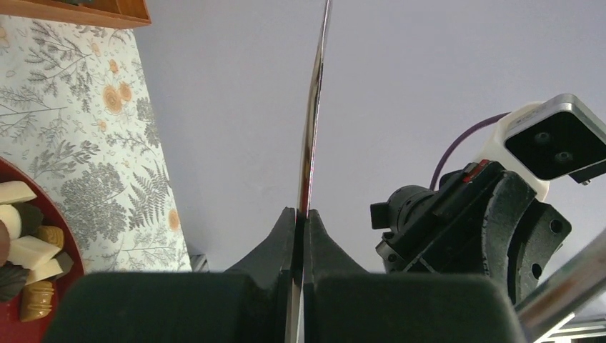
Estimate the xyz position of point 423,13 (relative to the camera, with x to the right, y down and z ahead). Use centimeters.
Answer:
(22.7, -30.9, 58.2)

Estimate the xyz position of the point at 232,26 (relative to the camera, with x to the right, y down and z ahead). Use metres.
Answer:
(-0.140, -0.287, 0.592)

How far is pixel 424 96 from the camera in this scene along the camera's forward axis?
0.612 meters

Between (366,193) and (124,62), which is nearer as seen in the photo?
(124,62)

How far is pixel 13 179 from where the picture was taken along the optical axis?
0.835 feet

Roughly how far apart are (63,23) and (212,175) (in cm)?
35.8

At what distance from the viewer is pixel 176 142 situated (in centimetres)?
63.8

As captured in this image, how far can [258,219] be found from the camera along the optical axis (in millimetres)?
683

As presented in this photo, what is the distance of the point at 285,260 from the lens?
0.277 feet

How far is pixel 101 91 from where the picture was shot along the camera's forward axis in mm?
420

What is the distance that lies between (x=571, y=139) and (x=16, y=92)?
1.506 ft

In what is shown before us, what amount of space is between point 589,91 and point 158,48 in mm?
841

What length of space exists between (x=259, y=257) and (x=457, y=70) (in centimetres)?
64.0

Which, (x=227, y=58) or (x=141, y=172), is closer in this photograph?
(x=141, y=172)

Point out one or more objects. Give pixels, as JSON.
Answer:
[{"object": "thin blade", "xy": [314, 93]}]

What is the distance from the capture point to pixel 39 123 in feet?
1.032

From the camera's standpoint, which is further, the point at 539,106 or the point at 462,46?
the point at 462,46

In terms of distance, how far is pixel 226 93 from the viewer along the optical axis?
2.033ft
